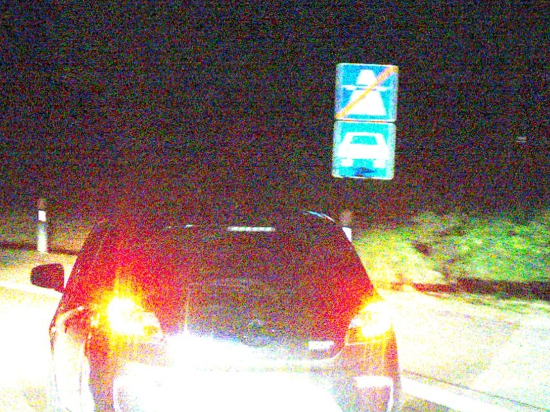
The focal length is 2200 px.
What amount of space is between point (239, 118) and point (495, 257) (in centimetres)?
810

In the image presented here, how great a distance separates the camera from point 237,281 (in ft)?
34.2

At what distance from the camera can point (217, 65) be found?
41115mm

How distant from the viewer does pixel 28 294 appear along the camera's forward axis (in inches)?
1167

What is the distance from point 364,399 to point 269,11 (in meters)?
31.2

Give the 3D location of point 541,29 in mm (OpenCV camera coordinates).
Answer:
(4194, -2764, 34651)

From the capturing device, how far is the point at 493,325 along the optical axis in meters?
23.0

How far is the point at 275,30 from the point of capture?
4347 cm

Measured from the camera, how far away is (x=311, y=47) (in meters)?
43.8

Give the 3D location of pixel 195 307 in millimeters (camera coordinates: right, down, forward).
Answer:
(-364, 459, 10080)

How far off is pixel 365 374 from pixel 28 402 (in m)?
6.51

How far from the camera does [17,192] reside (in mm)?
62828

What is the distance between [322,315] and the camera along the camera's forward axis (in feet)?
33.7

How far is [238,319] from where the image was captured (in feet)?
33.5

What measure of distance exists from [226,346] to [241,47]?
109 ft

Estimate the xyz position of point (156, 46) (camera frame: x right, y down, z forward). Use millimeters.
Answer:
(-2214, -2963, 41270)
